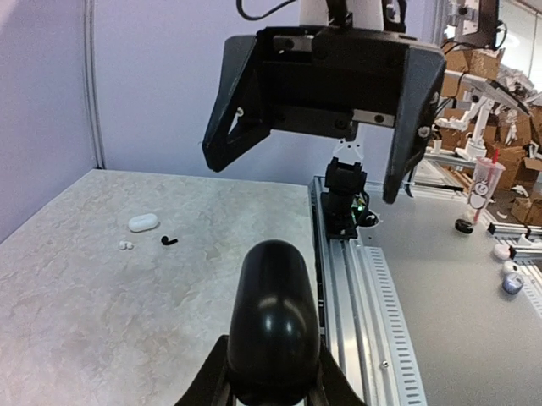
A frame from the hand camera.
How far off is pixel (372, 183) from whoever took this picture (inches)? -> about 33 in
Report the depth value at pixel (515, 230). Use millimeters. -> about 618 mm
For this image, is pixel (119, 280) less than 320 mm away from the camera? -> no
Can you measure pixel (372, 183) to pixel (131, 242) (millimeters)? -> about 686 mm
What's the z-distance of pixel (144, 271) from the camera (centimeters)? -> about 47 cm
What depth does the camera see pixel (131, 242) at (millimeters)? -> about 534 mm
